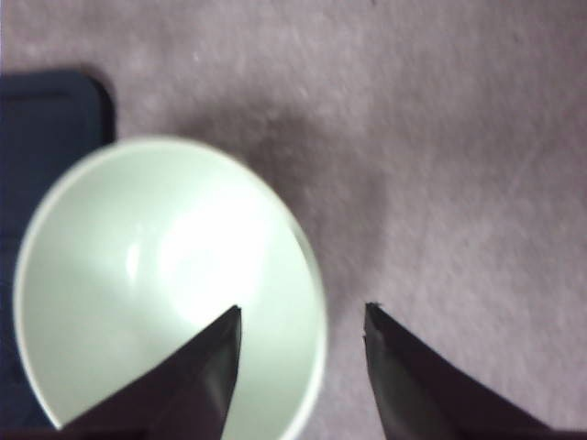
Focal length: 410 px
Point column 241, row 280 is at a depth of 0.21 meters.
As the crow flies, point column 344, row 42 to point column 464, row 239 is 0.11 meters.
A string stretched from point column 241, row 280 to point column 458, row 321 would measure 0.11 meters.
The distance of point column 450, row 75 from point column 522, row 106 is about 0.03 meters.
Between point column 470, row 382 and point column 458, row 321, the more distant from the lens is point column 458, row 321.
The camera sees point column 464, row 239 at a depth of 0.19 meters.
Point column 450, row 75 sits 0.19 meters from the camera.
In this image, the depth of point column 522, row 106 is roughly 0.18 meters.
